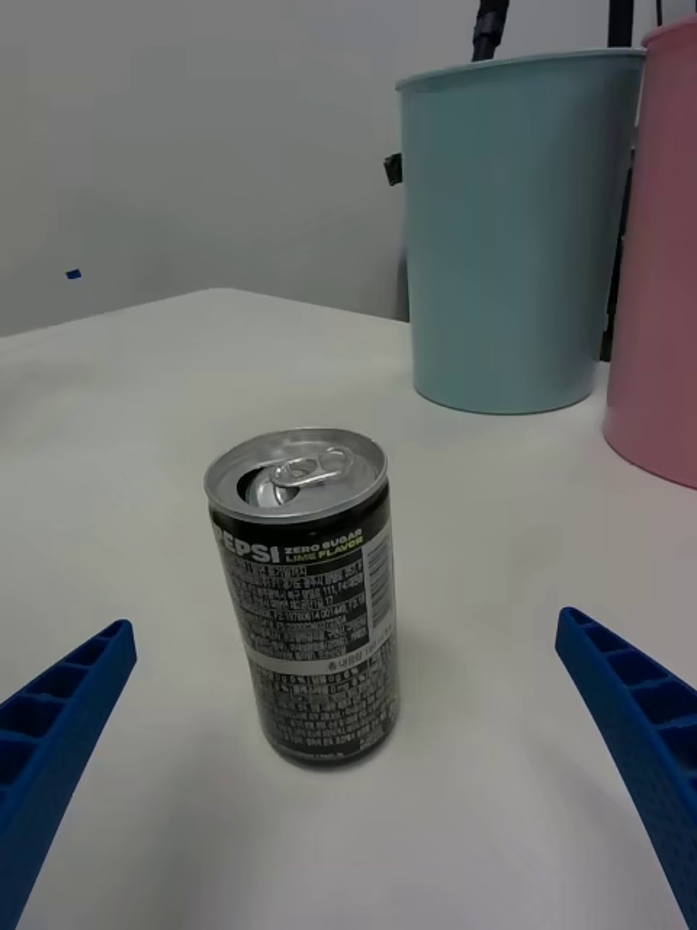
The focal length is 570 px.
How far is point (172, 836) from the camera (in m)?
0.17
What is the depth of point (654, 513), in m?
0.30
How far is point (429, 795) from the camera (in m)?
0.18
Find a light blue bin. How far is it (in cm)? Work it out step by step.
Pixel: (516, 233)
Edge pixels: (475, 413), (522, 58)
Apparent size = √((522 - 475)² + (413 - 58)²) = 358 px
True size ≈ 22.0 cm
Depth = focal length · true size / apparent size = 570 · 22.0 / 358 = 35.0 cm
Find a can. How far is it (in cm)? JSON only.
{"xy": [308, 596], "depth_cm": 15.2}
